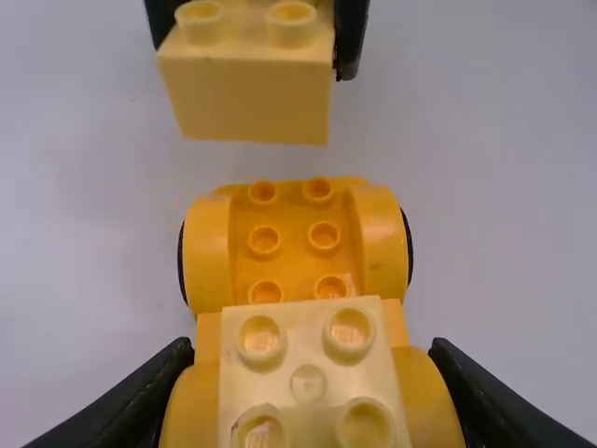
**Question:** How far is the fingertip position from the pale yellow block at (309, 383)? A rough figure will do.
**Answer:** about 1 in

